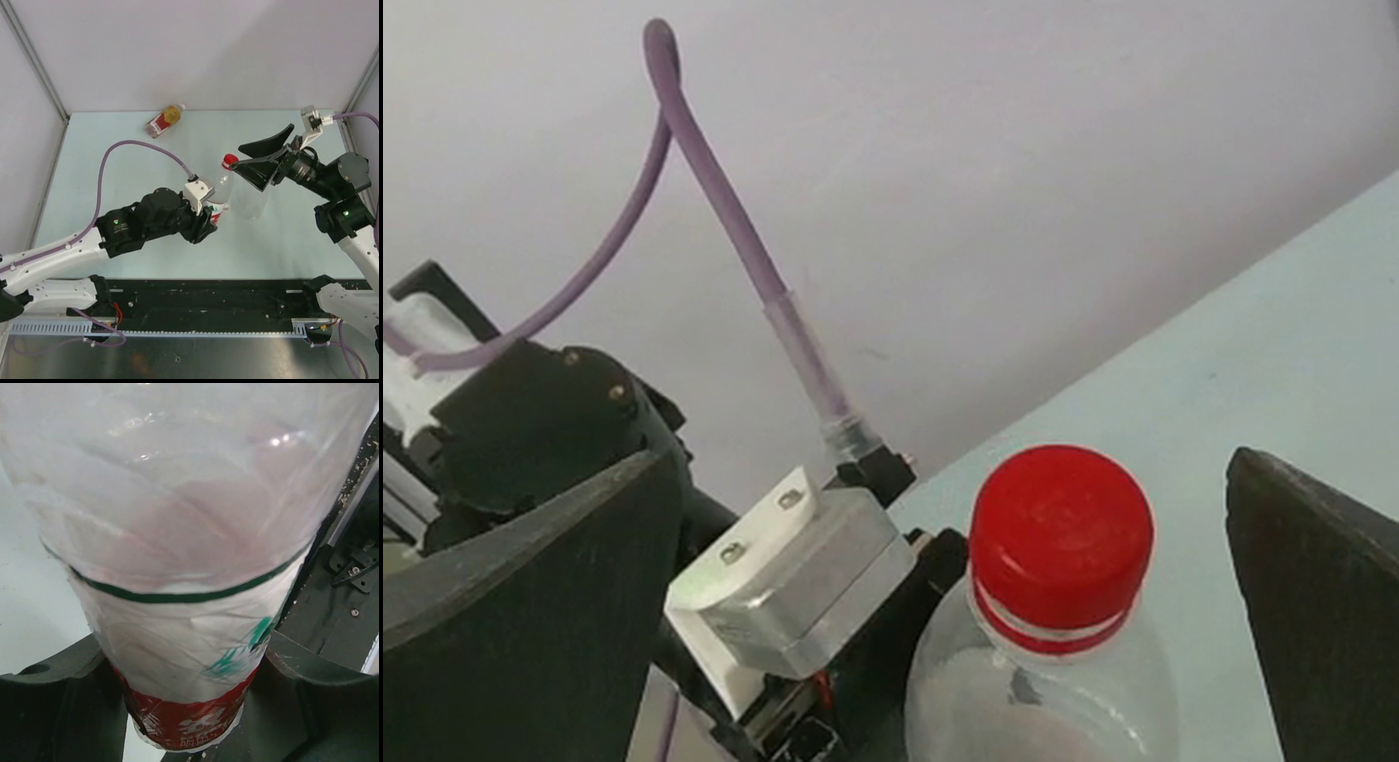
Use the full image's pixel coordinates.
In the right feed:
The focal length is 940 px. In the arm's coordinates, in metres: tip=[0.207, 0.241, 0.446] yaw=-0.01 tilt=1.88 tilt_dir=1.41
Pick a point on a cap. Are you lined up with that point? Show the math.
Cap: pixel (1061, 532)
Going straight down, the gripper lands at: (1012, 566)
Error right in the image ≈ 0.010 m
Error up in the image ≈ 0.004 m
Image right, in the arm's axes = (cos(yaw), sin(yaw)) = (cos(-0.01), sin(-0.01)) = (1.000, -0.010)
Image up, in the arm's axes = (-sin(yaw), cos(yaw)) = (0.010, 1.000)
Move = error right × image right + error up × image up = 0.010 × (1.000, -0.010) + 0.004 × (0.010, 1.000) = (0.010, 0.004) m
Target = tip + move = (0.207, 0.241) + (0.010, 0.004) = (0.217, 0.245) m
Length of the move = √(0.010² + 0.004²) = 0.011 m
Lined up (within 0.02 m)? 0.011 < 0.02, so yes
